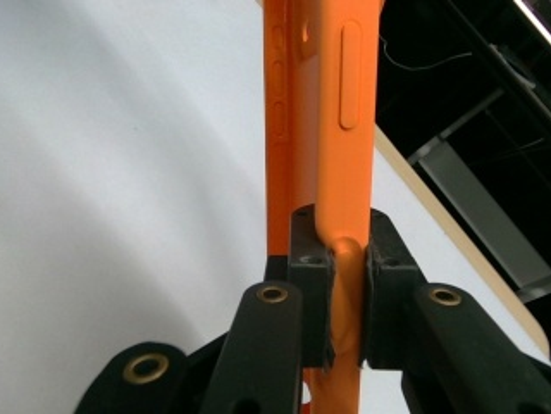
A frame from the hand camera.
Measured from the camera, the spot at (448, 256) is 13.9 in away.
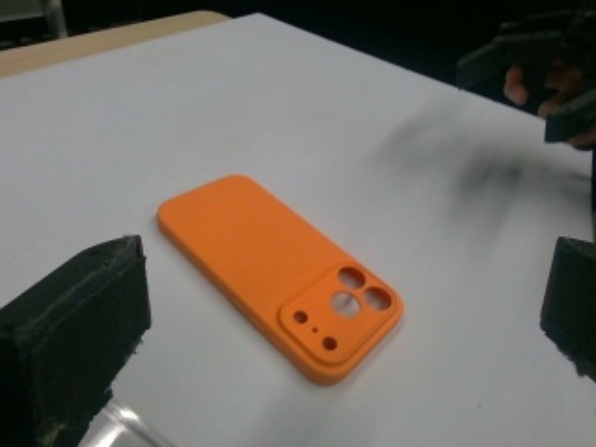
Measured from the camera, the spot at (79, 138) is 12.1 in away.
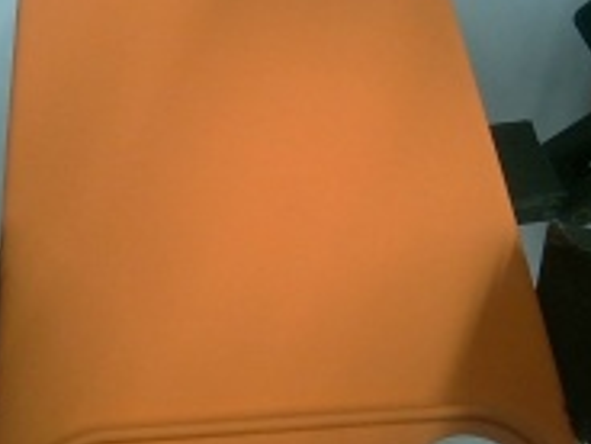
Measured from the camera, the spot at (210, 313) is 3.5 in away.
